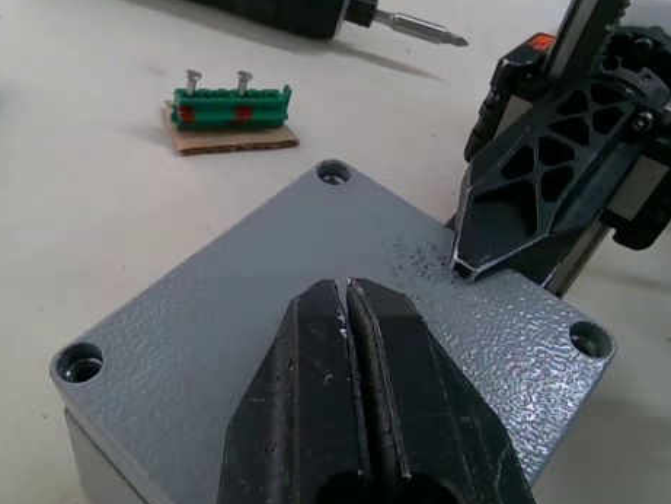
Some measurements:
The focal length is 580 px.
| the grey lid @ (187, 327) distance to camera | 101 mm |
| measured depth of point (462, 232) | 123 mm |
| point (652, 29) to the grey lid @ (187, 327) dist | 158 mm |
| depth of point (240, 117) | 220 mm |
| Distance (point (462, 232), point (137, 114)) | 148 mm |
| shallower of point (137, 114) and point (286, 348) | point (286, 348) |
| Euclidean point (184, 51)–point (662, 427) | 234 mm |
| which farther point (184, 51) vs point (652, 29) | point (184, 51) |
